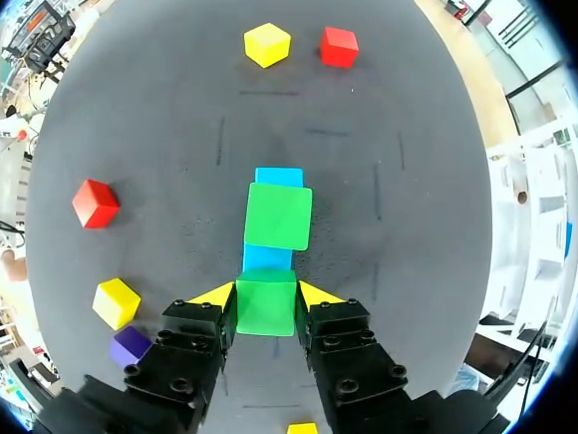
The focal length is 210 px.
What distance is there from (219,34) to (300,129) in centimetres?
15.3

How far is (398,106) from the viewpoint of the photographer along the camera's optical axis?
0.17m

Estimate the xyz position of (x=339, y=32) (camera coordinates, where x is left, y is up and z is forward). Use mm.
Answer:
(-52, 173, 138)

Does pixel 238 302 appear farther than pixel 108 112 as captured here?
No

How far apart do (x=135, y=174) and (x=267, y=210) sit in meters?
0.14

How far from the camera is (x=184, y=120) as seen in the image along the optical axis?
0.15 m

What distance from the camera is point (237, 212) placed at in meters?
0.15

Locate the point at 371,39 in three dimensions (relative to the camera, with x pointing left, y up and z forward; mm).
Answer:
(-105, 211, 172)

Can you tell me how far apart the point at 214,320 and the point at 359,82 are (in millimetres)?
217

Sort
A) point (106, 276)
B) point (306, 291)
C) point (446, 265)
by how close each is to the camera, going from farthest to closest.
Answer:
point (446, 265) > point (106, 276) > point (306, 291)

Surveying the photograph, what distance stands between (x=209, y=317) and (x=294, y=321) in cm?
4.8

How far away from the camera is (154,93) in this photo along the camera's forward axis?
148 mm

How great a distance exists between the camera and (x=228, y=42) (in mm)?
157

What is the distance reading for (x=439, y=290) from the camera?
16.5 centimetres

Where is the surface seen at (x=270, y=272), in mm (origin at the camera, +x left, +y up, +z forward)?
(10, -30, 111)

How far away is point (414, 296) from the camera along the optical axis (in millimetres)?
162

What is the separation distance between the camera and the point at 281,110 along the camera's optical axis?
0.16 meters

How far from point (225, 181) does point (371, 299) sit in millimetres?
151

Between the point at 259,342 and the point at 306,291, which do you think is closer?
the point at 306,291

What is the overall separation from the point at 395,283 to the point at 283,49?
230mm

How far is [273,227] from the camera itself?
0.10 m

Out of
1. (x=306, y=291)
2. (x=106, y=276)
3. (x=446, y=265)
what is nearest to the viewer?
(x=306, y=291)

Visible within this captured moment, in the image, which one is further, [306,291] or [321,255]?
[321,255]
